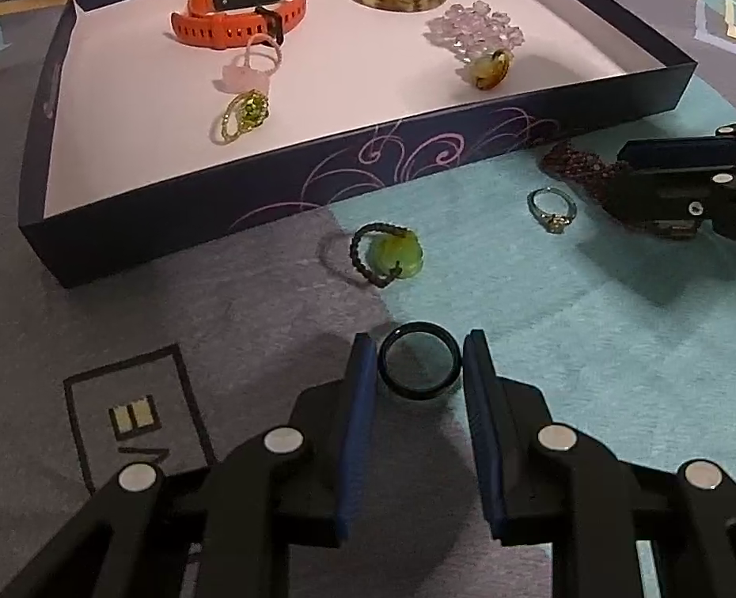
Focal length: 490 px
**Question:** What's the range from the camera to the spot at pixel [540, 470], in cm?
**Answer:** 7.7 cm.

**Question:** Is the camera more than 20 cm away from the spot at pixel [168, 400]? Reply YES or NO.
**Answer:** NO.

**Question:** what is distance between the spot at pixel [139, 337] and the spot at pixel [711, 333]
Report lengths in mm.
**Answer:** 191 mm.

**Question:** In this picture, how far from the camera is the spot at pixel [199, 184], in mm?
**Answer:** 134 mm.

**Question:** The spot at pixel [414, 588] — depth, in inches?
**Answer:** 4.2 in.

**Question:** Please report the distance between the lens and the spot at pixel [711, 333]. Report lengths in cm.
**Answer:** 14.3 cm.

